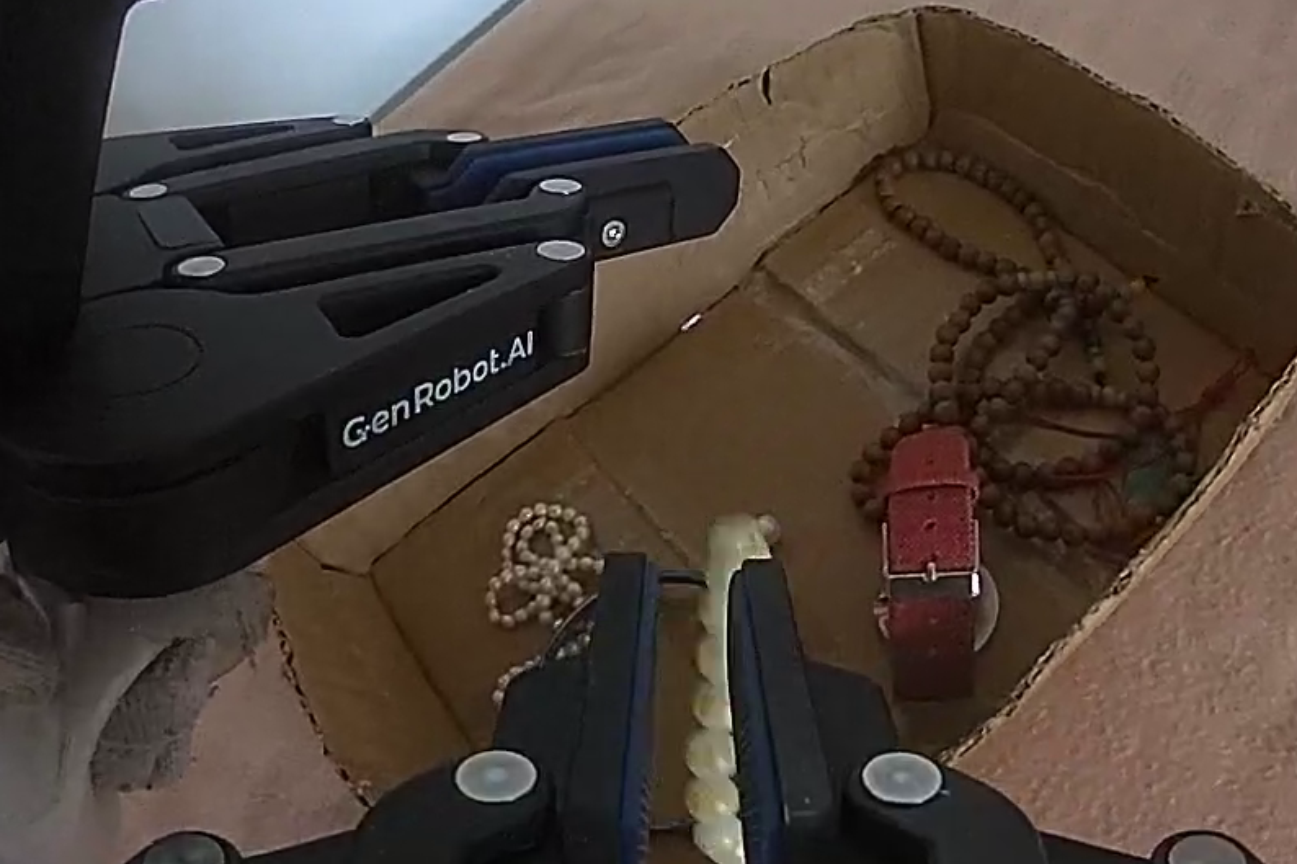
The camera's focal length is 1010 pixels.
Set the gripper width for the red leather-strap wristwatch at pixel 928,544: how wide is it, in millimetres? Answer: 21 millimetres
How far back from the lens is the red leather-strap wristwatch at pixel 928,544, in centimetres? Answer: 20.3 centimetres
